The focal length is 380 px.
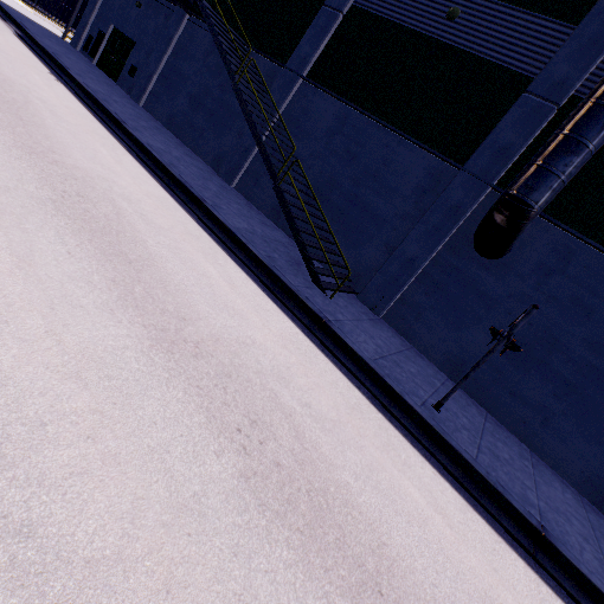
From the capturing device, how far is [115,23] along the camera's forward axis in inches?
767

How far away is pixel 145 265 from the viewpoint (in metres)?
5.80

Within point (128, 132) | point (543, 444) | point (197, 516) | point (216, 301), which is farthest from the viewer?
point (128, 132)

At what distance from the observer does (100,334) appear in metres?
3.98

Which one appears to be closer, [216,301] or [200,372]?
[200,372]

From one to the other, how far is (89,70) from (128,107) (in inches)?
178

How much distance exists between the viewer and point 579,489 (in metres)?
10.0

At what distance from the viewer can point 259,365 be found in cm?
564

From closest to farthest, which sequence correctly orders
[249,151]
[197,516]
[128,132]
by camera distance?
[197,516] → [128,132] → [249,151]

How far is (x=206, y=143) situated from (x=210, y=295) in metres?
12.1

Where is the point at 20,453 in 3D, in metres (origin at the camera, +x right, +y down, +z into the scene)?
(-1.95, 1.04, 2.59)

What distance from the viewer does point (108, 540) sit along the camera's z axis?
2554 mm

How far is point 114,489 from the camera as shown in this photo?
9.29ft

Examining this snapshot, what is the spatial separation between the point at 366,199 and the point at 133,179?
24.1 feet

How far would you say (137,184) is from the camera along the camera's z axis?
8.80m

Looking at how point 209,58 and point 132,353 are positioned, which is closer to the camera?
point 132,353

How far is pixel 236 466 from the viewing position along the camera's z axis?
380 centimetres

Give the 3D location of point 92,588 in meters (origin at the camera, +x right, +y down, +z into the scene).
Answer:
(-1.25, 1.69, 2.31)

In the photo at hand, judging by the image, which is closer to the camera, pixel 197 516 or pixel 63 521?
pixel 63 521

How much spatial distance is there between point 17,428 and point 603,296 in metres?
11.9

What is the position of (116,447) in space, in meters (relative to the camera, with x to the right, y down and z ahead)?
(-1.52, 1.17, 3.11)

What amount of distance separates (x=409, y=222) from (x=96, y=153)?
9043 mm

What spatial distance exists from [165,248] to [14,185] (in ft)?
8.02
